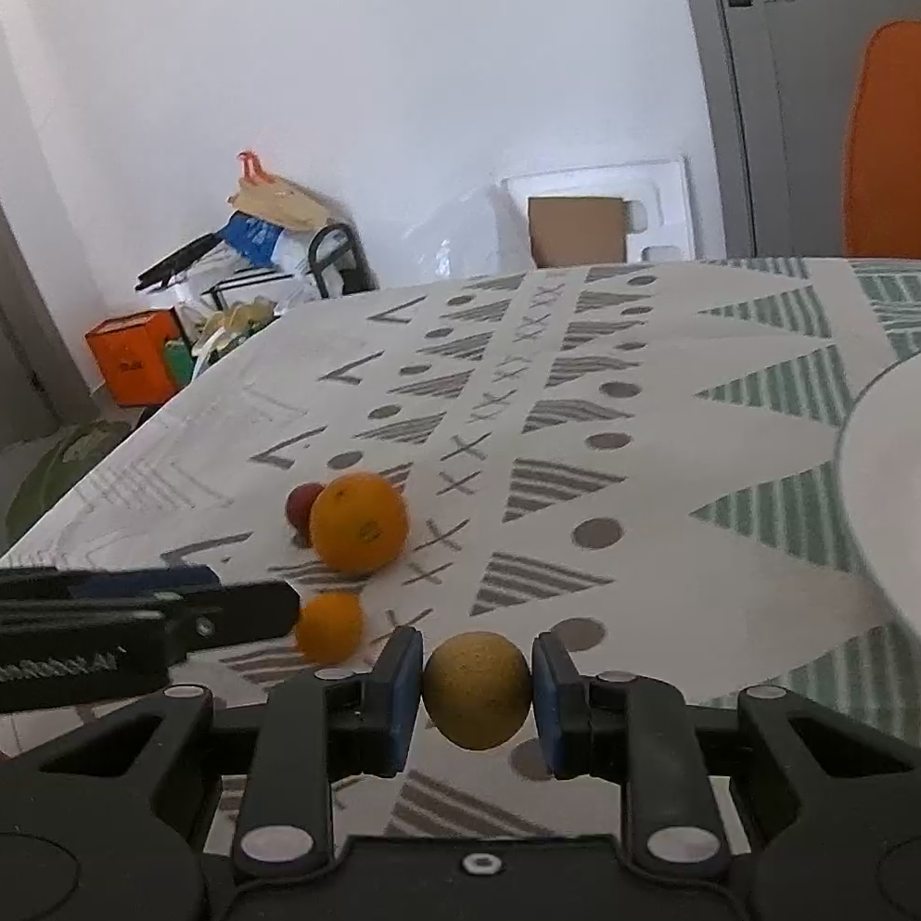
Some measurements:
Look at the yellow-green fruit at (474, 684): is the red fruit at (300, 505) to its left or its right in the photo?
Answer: left
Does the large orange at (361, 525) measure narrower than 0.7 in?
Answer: no
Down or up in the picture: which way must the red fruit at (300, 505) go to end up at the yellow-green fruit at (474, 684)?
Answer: down
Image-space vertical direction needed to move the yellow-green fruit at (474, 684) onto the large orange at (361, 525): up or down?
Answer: up
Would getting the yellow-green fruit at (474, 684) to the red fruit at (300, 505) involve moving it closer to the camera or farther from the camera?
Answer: farther
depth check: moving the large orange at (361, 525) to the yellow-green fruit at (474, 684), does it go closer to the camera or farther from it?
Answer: closer
